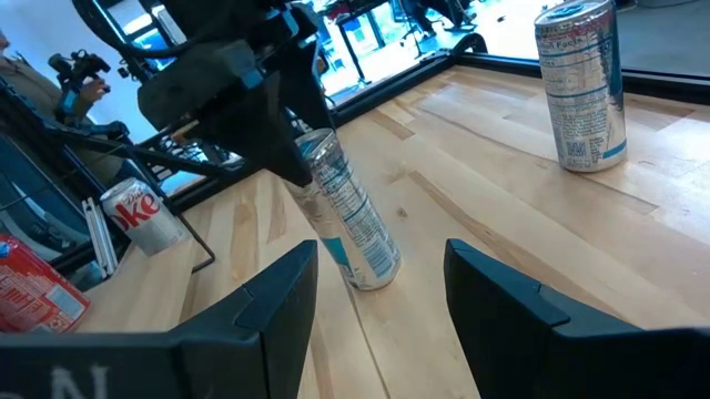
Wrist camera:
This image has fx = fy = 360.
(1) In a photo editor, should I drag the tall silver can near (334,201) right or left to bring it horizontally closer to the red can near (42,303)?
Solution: left
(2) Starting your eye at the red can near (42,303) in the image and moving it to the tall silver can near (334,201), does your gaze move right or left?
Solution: right
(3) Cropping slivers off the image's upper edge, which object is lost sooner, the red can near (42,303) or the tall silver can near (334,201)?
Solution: the tall silver can
